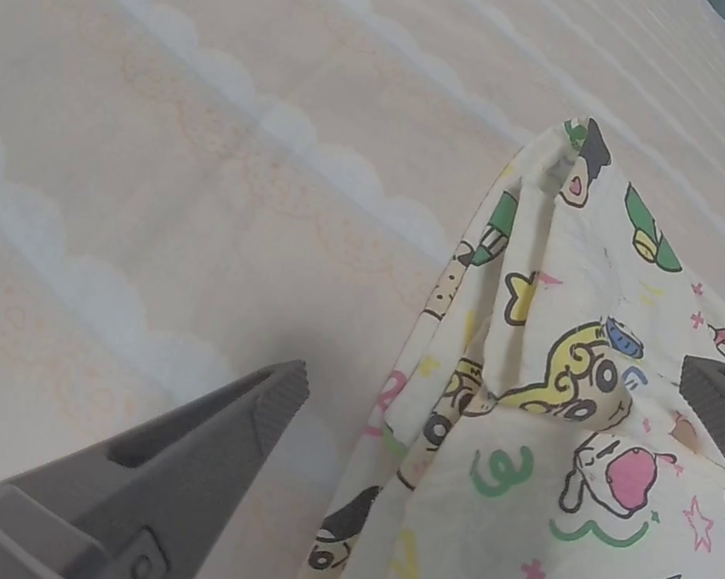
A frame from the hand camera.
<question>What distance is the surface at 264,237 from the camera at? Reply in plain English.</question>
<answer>About 12.1 cm.</answer>
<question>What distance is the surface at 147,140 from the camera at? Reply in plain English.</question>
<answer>About 11.4 cm.</answer>
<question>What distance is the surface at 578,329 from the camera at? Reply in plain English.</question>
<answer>About 10.2 cm.</answer>
